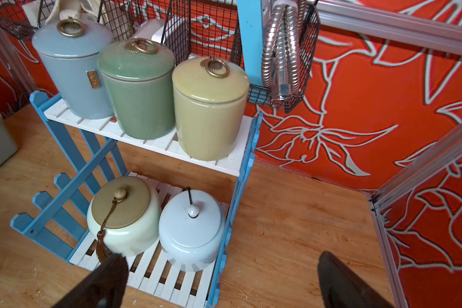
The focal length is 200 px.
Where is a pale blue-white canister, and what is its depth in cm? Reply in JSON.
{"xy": [69, 42], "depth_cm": 20.9}
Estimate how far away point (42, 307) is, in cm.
35.5
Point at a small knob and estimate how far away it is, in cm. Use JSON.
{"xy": [194, 209], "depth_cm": 33.7}
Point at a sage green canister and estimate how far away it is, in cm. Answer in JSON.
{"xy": [136, 63], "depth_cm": 19.7}
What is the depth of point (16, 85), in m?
0.67
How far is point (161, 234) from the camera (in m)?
0.35
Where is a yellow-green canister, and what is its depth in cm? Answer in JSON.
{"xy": [212, 83], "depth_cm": 18.4}
